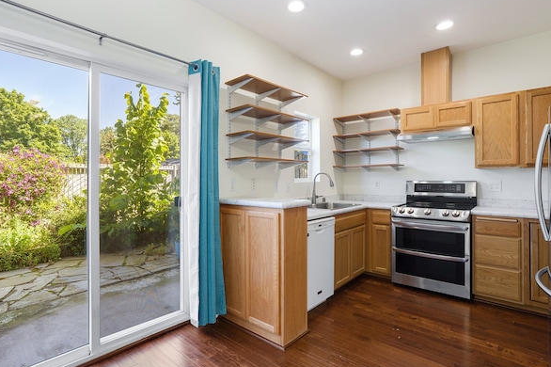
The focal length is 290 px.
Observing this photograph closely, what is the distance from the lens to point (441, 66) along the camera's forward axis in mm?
3582

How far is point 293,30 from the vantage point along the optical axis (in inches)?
121

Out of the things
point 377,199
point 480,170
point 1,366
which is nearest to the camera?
point 1,366

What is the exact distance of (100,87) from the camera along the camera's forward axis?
203 cm

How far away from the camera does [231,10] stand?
2.68 m

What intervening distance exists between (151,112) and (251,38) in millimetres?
1423

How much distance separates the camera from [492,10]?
2.77 m

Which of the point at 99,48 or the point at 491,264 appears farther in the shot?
the point at 491,264

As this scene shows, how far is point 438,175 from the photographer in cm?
385

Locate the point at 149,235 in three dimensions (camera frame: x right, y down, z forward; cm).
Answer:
(-103, 43, 236)

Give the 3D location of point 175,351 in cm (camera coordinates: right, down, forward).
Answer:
(-74, 123, 213)

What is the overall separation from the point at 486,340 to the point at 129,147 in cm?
318

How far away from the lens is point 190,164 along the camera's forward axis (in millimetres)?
2364

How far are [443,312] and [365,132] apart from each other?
2414 mm

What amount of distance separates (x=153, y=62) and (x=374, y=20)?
7.09 feet

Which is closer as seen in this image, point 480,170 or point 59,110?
point 59,110

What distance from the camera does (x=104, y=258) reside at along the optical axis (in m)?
2.09

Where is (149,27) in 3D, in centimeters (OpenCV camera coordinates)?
(-99, -122, 222)

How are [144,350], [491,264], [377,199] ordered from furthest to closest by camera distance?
[377,199] > [491,264] > [144,350]

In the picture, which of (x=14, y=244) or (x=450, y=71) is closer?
(x=14, y=244)

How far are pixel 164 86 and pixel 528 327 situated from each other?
374 cm

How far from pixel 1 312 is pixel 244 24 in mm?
3008

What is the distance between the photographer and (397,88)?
164 inches
